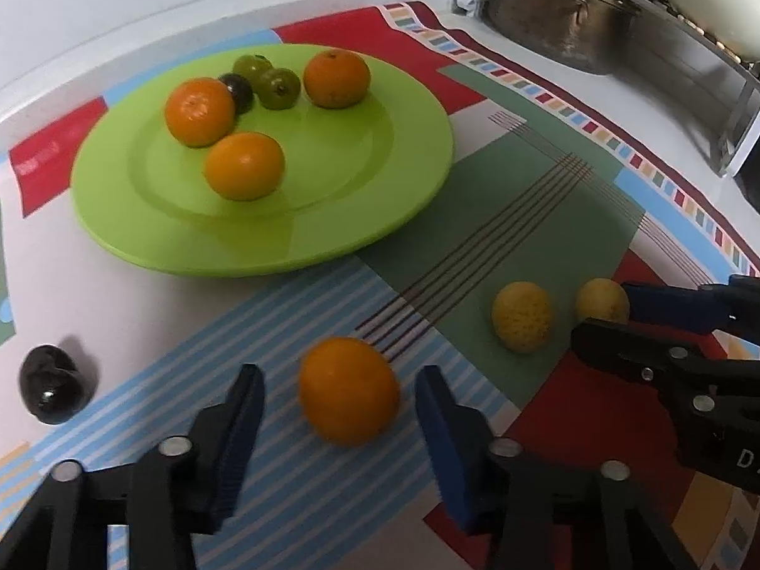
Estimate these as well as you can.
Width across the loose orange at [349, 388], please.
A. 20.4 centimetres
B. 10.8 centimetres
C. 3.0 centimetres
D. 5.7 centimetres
C
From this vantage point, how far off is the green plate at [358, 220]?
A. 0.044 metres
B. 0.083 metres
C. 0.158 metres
C
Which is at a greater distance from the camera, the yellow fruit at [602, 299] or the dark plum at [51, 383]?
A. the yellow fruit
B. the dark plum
A
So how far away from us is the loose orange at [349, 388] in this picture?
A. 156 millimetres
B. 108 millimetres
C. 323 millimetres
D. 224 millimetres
B
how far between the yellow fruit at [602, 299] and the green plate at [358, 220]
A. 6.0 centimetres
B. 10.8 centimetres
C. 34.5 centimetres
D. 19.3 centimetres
B
